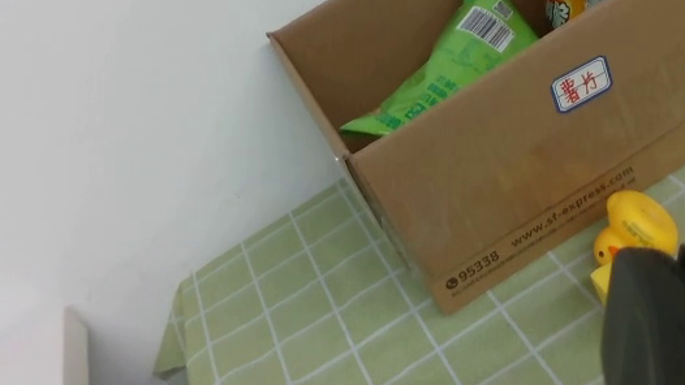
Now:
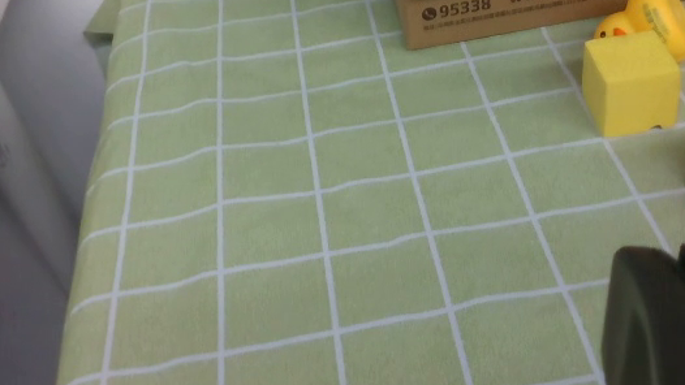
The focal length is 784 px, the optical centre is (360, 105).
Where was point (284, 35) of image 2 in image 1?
[336, 337]
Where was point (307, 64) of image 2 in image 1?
[367, 361]
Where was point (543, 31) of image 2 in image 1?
[551, 256]
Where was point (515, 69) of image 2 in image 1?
[542, 304]
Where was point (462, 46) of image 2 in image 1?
[489, 294]
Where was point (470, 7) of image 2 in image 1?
[483, 263]
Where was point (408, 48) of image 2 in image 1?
[444, 314]
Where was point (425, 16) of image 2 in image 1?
[449, 286]
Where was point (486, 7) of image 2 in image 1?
[495, 258]
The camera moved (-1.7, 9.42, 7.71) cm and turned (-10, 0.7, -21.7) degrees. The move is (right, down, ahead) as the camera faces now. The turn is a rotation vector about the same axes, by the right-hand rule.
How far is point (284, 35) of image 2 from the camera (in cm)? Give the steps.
Match in image 1: (336, 337)
Lens distortion: small
Corrected for the turn = (336, 337) rotated by (10, -0.7, 21.7) degrees = (271, 171)
Disparity in y = 171 - 35 = 136 px
Pixels from centre = 171 - 105 = 66 px
Depth = (focal length × move down - pixels from centre × move ahead) / disparity = (784 × 9.42 - 66 × 7.71) / 136 = (7385.28 - 508.86) / 136 = 6876.42 / 136 = 50.6 cm
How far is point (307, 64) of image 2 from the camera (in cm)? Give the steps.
Match in image 1: (367, 361)
Lens distortion: small
Corrected for the turn = (367, 361) rotated by (10, -0.7, 21.7) degrees = (291, 203)
Disparity in y = 203 - 64 = 139 px
Pixels from centre = 203 - 105 = 98 px
Depth = (focal length × move down - pixels from centre × move ahead) / disparity = (784 × 9.42 - 98 × 7.71) / 139 = (7385.28 - 755.58) / 139 = 6629.7 / 139 = 47.7 cm
